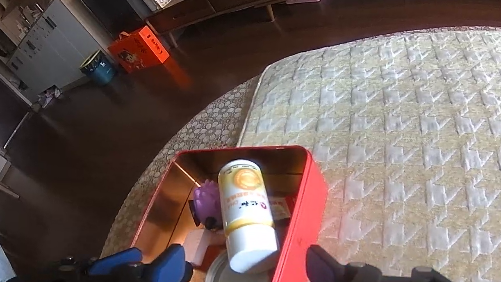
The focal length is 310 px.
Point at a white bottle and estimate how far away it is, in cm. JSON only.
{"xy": [252, 244], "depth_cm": 23.7}
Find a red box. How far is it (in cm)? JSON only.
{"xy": [138, 50], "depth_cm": 201.5}
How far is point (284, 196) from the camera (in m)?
0.336
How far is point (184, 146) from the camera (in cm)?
49.8
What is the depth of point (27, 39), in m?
2.577
